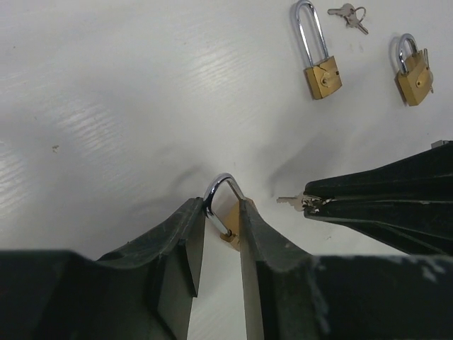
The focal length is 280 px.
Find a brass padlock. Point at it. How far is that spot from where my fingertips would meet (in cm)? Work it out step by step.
Where the fingertips would meet: at (221, 202), depth ~ 15.0 cm
Brass padlock: at (414, 76), depth ~ 28.8 cm
Forward = object depth - fingertip depth = 28.8 - 15.0 = 13.8 cm
Right of the fingertips ~ 19.9 cm
Down from the fingertips ~ -11.8 cm
Straight-line distance = sqrt(forward**2 + right**2 + down**2) = sqrt(13.8**2 + 19.9**2 + (-11.8)**2) = 26.9 cm
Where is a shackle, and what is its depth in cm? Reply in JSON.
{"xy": [298, 10], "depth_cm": 20.4}
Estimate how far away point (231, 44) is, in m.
0.18
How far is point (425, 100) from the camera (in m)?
0.33
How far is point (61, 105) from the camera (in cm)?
13.2
